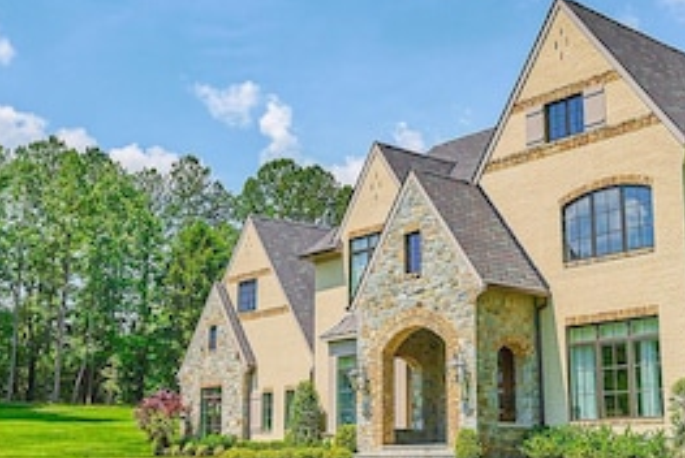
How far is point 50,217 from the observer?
183ft

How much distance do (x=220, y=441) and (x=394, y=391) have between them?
7571 millimetres

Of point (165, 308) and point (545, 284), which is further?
point (165, 308)

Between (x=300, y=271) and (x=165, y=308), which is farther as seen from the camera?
(x=165, y=308)

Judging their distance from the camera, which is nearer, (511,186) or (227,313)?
(511,186)

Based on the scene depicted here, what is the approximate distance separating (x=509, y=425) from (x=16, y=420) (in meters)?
26.8

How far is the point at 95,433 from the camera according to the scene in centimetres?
3495

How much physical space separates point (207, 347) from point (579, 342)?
672 inches

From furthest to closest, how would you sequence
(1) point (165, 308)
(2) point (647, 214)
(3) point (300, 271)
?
1. (1) point (165, 308)
2. (3) point (300, 271)
3. (2) point (647, 214)

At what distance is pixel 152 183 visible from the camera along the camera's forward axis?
2498 inches

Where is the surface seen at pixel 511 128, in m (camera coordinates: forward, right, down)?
(21.71, 4.17, -2.45)

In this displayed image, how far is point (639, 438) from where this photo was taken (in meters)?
16.9

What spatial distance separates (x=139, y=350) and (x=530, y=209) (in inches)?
1402

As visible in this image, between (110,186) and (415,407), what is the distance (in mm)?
37307

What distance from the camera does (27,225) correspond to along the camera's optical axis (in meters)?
56.2

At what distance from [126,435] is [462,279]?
19.8m

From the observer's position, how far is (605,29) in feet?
67.6

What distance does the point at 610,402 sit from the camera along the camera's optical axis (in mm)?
18245

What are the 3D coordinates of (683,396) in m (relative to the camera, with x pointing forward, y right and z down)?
(16.29, 6.43, 3.17)

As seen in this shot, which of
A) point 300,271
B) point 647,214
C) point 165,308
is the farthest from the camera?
point 165,308

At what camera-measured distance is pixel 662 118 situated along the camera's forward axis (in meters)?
18.2

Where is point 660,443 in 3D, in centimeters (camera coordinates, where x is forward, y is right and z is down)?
(1644, 603, 408)

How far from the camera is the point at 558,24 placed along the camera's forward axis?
20.9m
